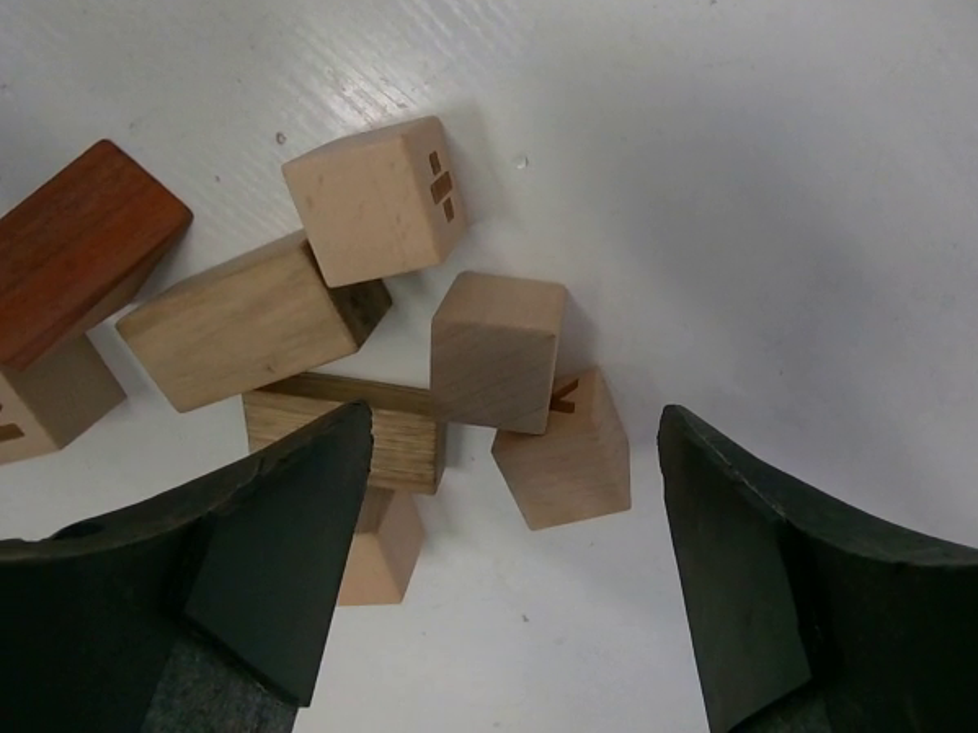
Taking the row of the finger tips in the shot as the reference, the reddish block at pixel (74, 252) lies above it.
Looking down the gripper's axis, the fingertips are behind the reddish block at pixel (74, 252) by 0.040 m.
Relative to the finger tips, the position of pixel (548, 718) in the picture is lower.
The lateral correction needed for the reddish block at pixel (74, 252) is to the left.
